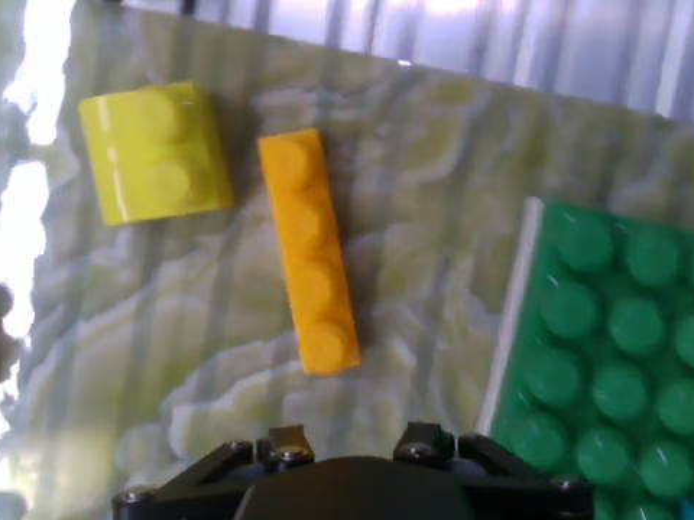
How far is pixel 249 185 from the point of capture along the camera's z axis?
364mm

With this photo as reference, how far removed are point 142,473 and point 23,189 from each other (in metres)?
0.17

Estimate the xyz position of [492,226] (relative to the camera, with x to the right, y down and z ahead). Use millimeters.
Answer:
(81, -19, 362)

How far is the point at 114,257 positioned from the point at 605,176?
0.28 meters

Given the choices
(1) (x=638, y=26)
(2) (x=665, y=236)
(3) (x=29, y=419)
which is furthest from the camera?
(3) (x=29, y=419)

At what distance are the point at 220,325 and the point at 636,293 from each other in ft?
0.72

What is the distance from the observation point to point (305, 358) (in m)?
0.34

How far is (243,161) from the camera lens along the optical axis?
36.2 centimetres

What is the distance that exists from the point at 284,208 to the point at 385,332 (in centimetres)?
9.5

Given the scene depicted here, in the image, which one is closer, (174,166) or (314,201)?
(174,166)

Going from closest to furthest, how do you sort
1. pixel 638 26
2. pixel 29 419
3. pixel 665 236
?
pixel 665 236
pixel 638 26
pixel 29 419

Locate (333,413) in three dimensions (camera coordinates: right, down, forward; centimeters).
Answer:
(-0.8, 8.8, 37.6)

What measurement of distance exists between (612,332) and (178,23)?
274 mm

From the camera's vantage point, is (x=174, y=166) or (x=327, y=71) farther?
(x=327, y=71)

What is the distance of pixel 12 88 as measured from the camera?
0.36m

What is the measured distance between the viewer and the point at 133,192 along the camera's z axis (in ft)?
1.07

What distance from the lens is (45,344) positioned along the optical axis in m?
0.38

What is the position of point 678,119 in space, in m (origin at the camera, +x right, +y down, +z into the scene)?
(0.182, -0.077, 0.354)

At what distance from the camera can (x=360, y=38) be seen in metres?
0.35

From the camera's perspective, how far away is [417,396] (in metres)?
0.37

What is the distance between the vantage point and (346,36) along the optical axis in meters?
0.35

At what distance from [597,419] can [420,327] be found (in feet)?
0.34

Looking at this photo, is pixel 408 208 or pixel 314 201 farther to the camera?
pixel 408 208
